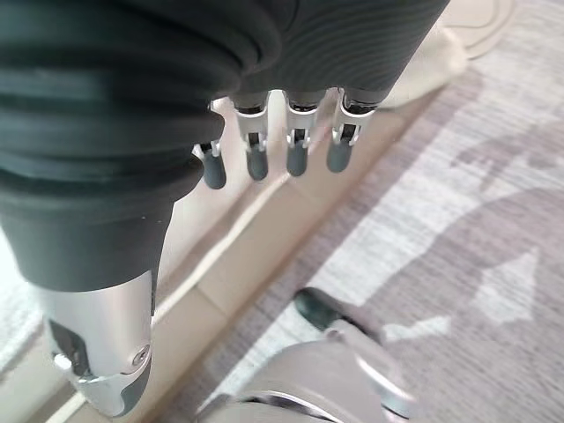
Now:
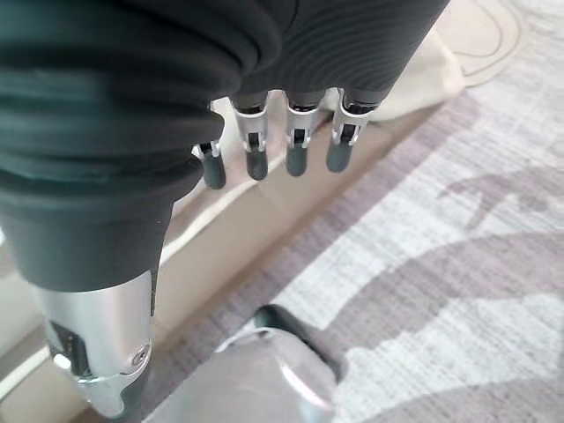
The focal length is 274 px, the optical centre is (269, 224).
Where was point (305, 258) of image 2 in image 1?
[333, 242]
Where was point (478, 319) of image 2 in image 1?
[502, 281]
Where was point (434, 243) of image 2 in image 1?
[454, 215]
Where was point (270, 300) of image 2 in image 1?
[306, 284]
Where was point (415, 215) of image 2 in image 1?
[432, 190]
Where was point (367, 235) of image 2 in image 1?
[389, 214]
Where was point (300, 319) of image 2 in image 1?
[336, 297]
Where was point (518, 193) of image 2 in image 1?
[527, 157]
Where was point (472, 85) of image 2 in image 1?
[474, 57]
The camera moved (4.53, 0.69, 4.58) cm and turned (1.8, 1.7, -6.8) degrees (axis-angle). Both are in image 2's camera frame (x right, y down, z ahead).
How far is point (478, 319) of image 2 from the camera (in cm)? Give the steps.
Same point in image 1: (502, 281)
Lens distortion: small
Corrected for the turn = (502, 281) rotated by (-1.8, -1.7, 6.8) degrees = (482, 315)
Disparity in x = 482 − 478 = 4 px, too small to triangulate
Depth by eye ≈ 54.9 cm
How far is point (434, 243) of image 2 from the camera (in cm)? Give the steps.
Same point in image 1: (454, 215)
Lens distortion: small
Corrected for the turn = (454, 215) rotated by (-1.8, -1.7, 6.8) degrees = (442, 245)
Disparity in x = 442 − 434 = 8 px, too small to triangulate
Depth by eye ≈ 60.7 cm
